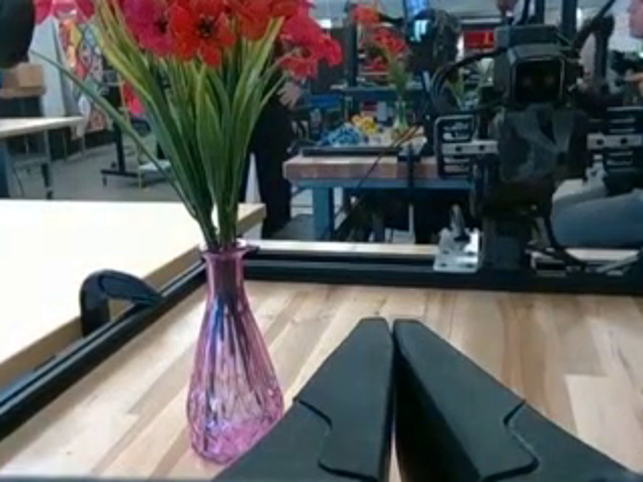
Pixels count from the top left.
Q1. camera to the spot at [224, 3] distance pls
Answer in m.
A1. Close to 0.304 m.

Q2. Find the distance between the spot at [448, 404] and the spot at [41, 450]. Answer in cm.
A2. Around 46.7 cm.

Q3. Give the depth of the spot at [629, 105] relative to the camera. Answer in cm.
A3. 57.6 cm from the camera.

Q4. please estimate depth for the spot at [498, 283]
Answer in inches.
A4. Looks like 29.2 in.

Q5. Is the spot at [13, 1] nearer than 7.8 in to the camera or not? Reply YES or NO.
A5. NO

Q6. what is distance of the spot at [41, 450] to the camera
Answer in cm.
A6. It's about 46.8 cm away.

